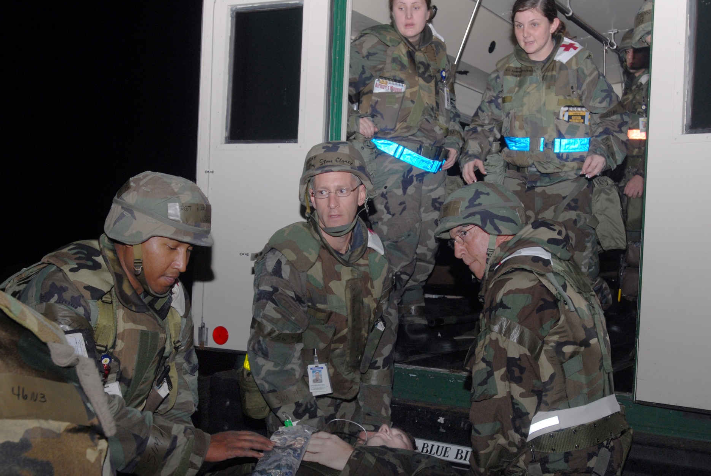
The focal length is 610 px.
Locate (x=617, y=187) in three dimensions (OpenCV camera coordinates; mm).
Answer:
(1713, -333, 4042)

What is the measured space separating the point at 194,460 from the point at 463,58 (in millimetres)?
4597

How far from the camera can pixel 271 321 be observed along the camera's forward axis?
2817 millimetres

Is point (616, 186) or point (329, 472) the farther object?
point (616, 186)

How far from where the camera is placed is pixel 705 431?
8.84 feet

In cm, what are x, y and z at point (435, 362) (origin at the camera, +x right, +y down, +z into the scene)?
(46, 71, 350)

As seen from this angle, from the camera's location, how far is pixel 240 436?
7.83 feet

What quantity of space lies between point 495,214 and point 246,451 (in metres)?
1.36

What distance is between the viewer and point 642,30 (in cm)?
420

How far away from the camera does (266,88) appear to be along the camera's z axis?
369 cm

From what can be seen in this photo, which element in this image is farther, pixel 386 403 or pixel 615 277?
pixel 615 277

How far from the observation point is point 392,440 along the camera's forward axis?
8.88 ft

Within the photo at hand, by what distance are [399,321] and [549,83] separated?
5.90ft

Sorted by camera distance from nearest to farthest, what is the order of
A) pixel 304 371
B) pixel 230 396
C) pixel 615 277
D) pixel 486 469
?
pixel 486 469 < pixel 304 371 < pixel 230 396 < pixel 615 277

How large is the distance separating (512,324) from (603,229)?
195 centimetres

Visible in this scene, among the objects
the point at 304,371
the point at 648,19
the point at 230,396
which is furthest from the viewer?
the point at 648,19

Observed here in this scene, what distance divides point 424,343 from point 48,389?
2947 millimetres

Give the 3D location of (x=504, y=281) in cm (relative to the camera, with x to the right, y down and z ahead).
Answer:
(55, 16, 228)

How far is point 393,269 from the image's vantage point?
11.2 ft

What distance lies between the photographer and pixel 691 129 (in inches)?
111

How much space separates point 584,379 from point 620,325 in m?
2.09

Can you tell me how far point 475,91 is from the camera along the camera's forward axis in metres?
6.48

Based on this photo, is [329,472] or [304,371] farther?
[304,371]
